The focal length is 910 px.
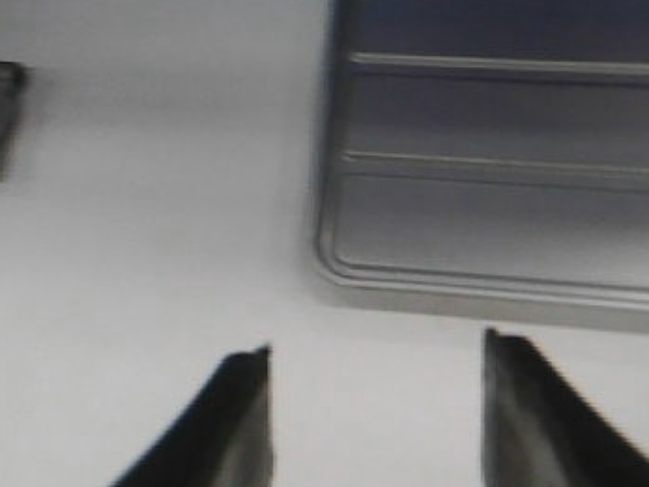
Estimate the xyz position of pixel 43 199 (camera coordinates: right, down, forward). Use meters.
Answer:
(-0.108, -0.017, 0.360)

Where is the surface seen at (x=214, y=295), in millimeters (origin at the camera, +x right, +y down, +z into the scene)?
(-40, 18, 336)

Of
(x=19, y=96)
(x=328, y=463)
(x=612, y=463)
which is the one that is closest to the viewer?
(x=612, y=463)

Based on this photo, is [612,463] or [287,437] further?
[287,437]

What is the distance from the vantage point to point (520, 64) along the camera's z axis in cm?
35.0

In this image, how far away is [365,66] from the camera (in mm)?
359

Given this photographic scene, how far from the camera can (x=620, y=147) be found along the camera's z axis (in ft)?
1.09

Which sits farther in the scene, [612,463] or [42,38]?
[42,38]

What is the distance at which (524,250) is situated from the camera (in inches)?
12.73

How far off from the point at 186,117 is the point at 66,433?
0.407 ft

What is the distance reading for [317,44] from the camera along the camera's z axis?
366mm

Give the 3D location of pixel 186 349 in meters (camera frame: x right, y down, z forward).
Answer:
(-0.048, 0.037, 0.330)

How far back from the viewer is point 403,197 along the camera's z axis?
33.7 cm

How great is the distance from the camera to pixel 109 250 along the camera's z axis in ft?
1.14

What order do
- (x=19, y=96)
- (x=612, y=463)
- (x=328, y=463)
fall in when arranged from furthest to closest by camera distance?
(x=19, y=96)
(x=328, y=463)
(x=612, y=463)

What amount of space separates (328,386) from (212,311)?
51mm

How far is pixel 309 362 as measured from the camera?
322 millimetres

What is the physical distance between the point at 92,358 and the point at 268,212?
0.08m

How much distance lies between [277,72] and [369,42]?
0.04 metres

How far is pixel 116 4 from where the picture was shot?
386 millimetres

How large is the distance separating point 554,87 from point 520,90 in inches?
0.51

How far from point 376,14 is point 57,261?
0.16 metres
